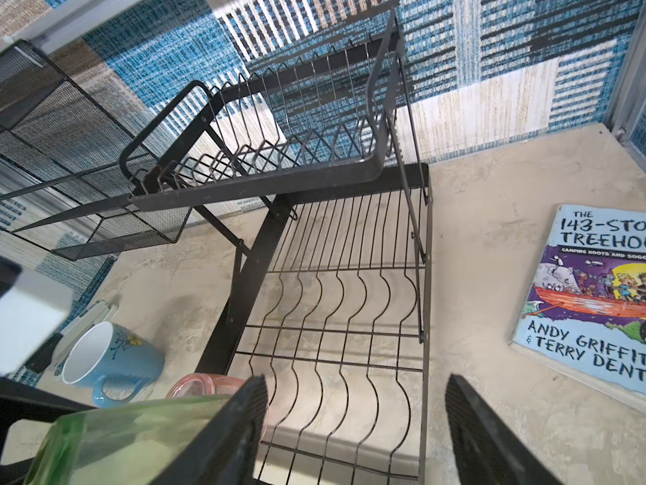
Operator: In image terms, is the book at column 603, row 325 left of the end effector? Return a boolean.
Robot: false
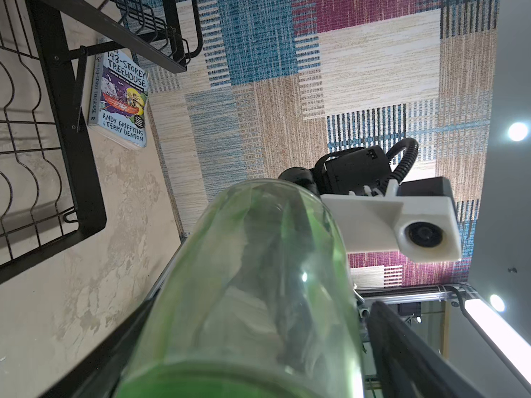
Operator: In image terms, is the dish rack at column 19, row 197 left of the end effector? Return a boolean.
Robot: true
